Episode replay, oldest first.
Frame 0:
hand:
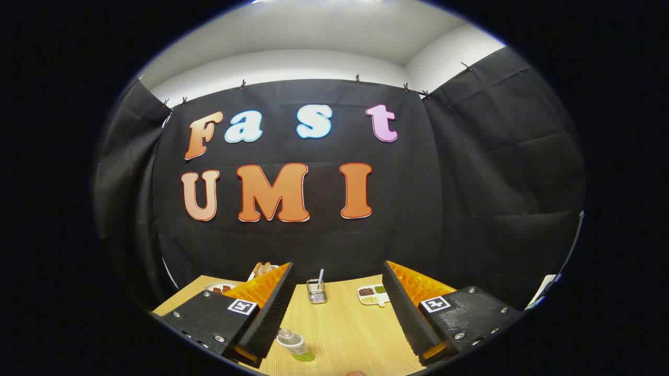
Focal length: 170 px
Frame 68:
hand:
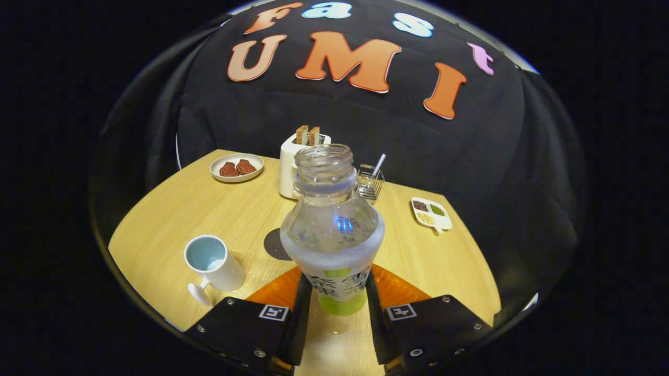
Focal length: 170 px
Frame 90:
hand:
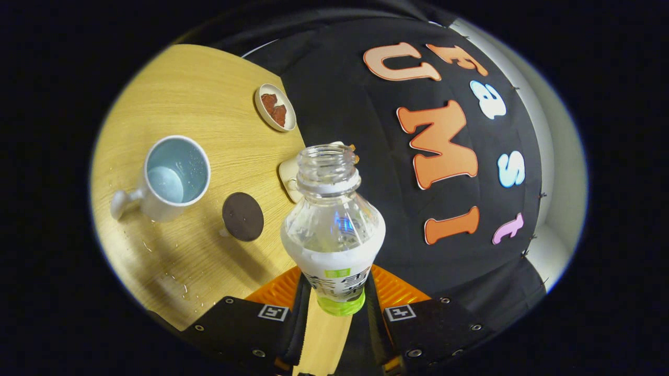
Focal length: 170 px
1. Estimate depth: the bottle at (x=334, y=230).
8.0 centimeters
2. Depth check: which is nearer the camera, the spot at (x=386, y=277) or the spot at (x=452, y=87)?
the spot at (x=386, y=277)
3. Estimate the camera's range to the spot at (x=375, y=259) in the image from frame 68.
32.7 centimeters
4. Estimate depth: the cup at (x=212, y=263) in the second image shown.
21.9 centimeters
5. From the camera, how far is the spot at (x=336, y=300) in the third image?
12.2 centimeters
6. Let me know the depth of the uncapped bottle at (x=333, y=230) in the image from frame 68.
8.0 centimeters
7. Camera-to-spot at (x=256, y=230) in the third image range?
29.8 centimeters
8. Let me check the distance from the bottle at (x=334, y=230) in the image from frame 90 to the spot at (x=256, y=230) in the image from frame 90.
27.4 centimeters
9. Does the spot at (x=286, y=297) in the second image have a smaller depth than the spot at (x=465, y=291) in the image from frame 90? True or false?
true
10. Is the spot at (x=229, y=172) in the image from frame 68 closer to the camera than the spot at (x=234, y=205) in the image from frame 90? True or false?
false
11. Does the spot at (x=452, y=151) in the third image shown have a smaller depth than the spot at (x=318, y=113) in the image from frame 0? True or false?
true
